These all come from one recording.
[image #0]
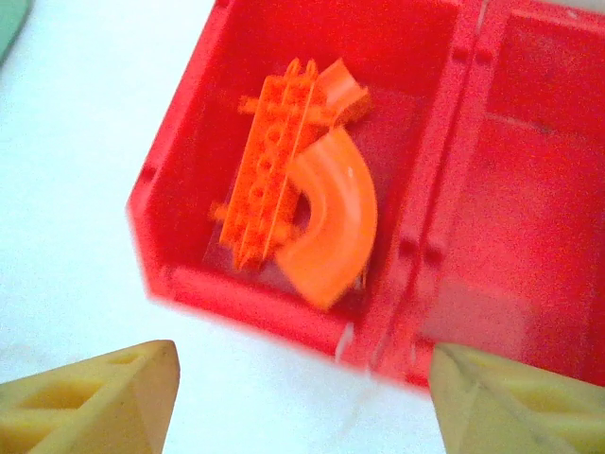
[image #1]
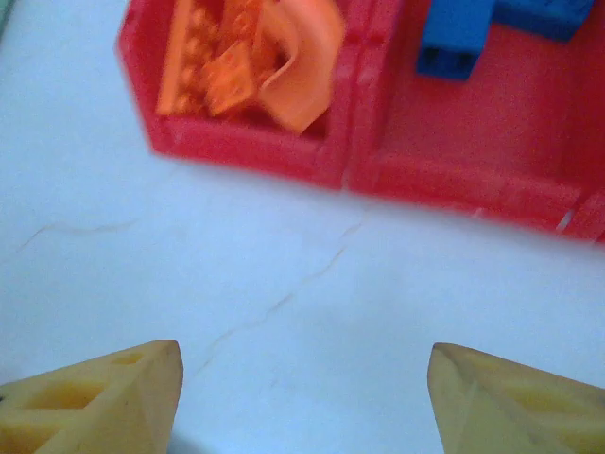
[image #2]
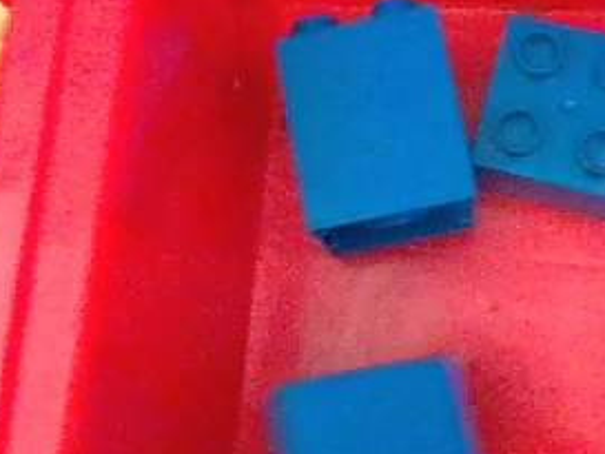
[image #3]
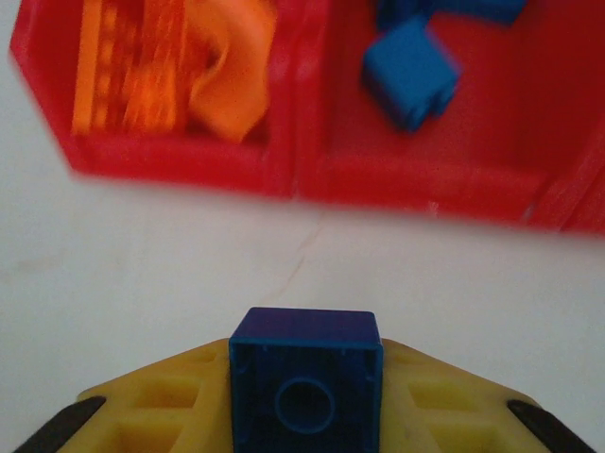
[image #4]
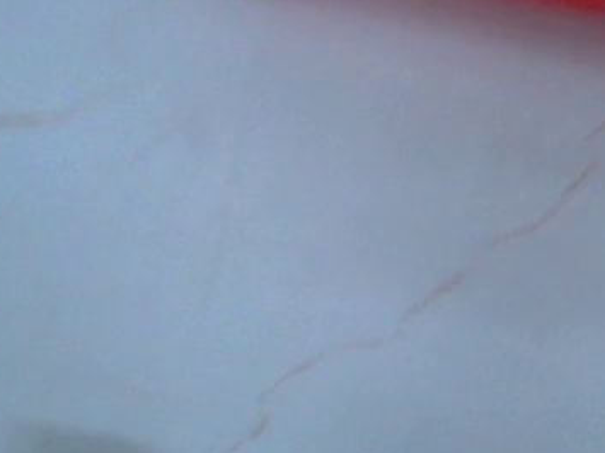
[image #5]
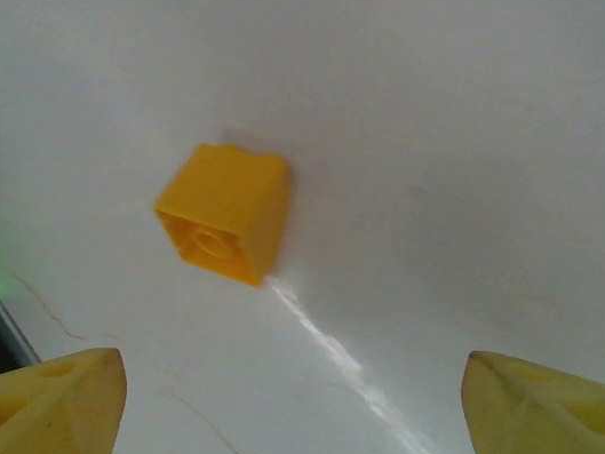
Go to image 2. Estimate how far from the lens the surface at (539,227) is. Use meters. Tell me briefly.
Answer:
Estimated at 0.180 m.
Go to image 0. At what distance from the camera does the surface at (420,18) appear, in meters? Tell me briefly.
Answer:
0.177 m or so.
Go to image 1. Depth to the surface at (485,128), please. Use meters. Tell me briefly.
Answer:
Maybe 0.213 m.
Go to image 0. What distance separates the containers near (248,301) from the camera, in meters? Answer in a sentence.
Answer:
The depth is 0.178 m.
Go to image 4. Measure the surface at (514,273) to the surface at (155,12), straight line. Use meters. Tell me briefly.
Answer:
~0.125 m
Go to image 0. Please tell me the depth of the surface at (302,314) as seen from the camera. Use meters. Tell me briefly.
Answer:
Estimated at 0.174 m.
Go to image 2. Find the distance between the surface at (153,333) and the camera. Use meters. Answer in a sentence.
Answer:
The camera is 0.139 m from the surface at (153,333).
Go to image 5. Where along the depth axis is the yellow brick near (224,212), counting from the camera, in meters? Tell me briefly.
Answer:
Depth: 0.131 m.
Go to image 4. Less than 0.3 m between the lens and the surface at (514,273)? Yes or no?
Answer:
yes
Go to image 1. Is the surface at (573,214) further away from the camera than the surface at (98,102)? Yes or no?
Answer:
no
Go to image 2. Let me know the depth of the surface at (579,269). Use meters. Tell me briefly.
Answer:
Depth: 0.176 m.
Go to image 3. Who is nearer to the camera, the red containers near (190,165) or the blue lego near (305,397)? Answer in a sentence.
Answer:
The blue lego is closer to the camera.
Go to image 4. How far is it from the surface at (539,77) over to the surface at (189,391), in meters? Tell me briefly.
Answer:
Around 0.125 m.
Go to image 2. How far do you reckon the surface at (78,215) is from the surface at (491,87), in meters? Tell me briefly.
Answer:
roughly 0.086 m
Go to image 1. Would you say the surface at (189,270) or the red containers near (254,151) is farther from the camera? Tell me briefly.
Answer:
Probably the surface at (189,270).
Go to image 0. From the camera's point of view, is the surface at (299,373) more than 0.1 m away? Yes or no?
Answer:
yes
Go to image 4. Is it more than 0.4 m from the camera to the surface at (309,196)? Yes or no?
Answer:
no
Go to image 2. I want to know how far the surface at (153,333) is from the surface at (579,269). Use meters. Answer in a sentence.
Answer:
They're about 0.089 m apart.
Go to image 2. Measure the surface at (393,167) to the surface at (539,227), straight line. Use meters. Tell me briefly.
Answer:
Close to 0.042 m.
